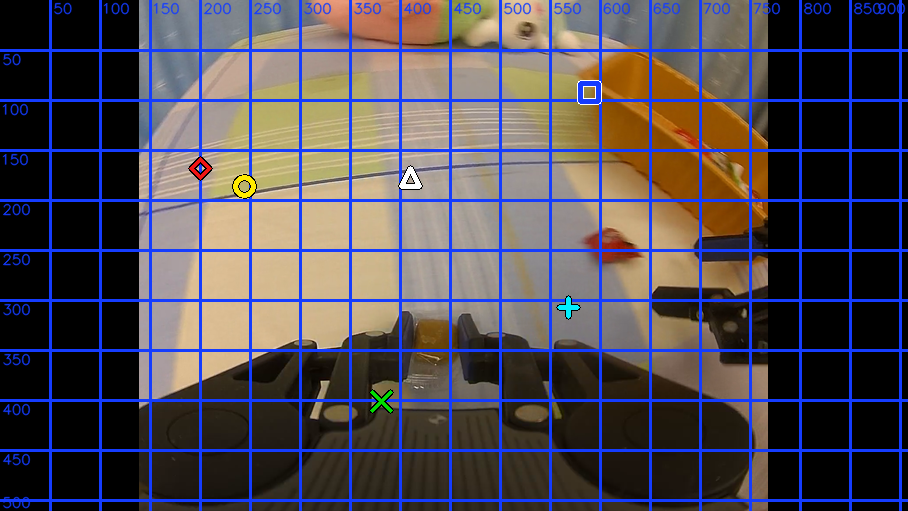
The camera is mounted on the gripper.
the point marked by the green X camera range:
14.9 cm.
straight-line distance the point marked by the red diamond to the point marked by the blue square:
44.2 cm.
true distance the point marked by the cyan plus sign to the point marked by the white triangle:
14.3 cm.
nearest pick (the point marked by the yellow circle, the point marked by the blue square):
The point marked by the yellow circle.
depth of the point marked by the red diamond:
22.3 cm.
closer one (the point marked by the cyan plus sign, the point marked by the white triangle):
The point marked by the cyan plus sign.
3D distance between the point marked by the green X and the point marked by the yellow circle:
19.3 cm.
